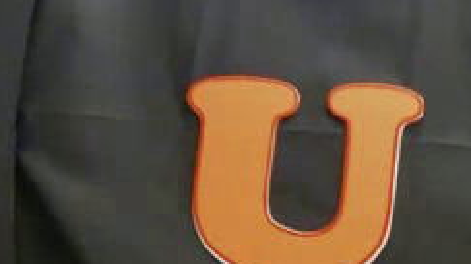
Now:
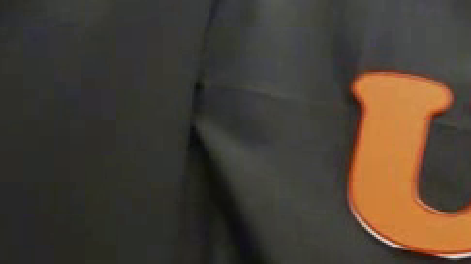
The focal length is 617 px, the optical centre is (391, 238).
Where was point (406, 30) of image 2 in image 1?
[245, 26]
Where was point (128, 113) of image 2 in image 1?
out of view
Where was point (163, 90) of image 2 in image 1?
out of view
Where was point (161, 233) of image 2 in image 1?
out of view
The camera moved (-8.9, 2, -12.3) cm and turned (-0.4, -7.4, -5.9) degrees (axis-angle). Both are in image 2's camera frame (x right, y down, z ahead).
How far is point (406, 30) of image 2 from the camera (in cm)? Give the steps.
In image 1: (245, 26)
Lens distortion: too large to triangulate
Depth by eye ≈ 95.7 cm
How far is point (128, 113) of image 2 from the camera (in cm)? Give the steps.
In image 1: out of view, so can't triangulate
Depth by eye ≈ 82.6 cm
